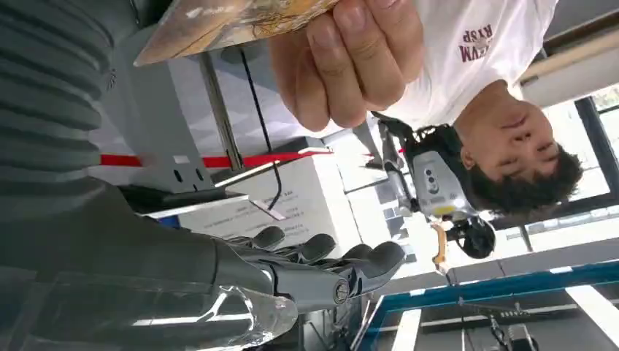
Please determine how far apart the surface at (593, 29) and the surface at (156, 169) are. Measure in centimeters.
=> My estimate is 272.3 cm.
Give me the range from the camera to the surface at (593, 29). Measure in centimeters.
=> Its depth is about 204.3 cm.
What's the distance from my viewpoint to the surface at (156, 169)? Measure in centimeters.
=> About 102.8 cm from the camera.
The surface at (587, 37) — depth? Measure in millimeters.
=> Looks like 2064 mm.
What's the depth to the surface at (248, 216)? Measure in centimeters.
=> The camera is 612.1 cm from the surface at (248, 216).
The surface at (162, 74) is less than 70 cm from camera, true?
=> No.
